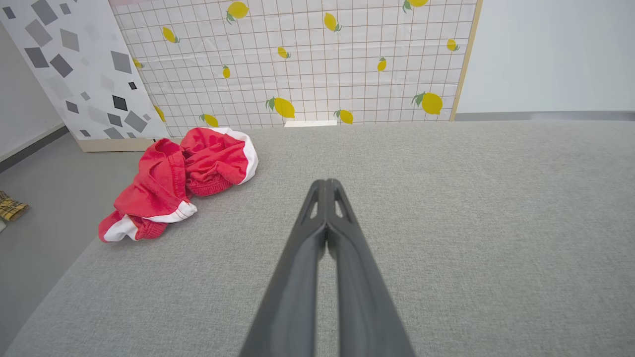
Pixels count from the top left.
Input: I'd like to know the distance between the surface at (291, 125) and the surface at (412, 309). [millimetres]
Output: 883
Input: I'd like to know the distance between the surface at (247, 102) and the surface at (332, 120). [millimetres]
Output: 352
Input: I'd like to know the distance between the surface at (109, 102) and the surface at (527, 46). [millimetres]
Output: 1749
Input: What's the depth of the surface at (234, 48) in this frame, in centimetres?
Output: 86.1
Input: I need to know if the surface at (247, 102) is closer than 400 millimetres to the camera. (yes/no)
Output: No
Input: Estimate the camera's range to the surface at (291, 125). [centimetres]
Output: 101.0
